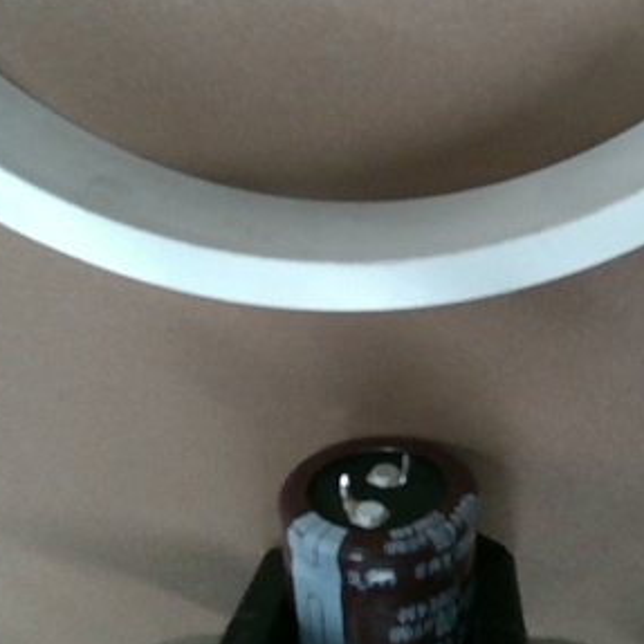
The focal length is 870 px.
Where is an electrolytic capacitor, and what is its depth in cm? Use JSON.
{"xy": [382, 604], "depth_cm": 12.7}
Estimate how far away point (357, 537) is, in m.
0.126
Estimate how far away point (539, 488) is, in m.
0.149
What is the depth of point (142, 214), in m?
0.112
